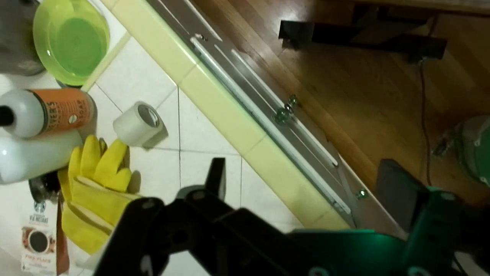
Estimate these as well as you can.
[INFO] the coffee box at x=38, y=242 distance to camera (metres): 0.552
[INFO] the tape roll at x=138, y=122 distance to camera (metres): 0.427
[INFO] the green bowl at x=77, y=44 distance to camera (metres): 0.615
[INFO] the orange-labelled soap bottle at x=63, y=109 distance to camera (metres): 0.427
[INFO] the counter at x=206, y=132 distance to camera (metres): 0.464
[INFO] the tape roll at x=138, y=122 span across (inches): 2.9
